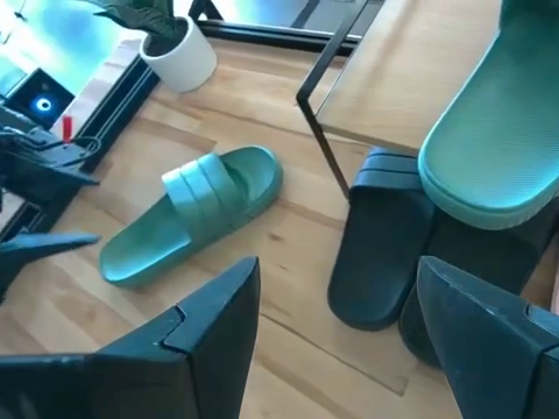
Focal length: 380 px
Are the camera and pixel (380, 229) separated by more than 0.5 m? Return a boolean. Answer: false
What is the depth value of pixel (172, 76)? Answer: Roughly 0.622 m from the viewpoint.
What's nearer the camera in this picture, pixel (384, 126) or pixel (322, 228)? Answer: That's pixel (384, 126).
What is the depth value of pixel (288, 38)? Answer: About 0.591 m.
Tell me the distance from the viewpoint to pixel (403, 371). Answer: Approximately 0.337 m.
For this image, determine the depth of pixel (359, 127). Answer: Roughly 0.294 m from the viewpoint.
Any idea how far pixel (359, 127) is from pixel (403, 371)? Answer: They're about 0.224 m apart.
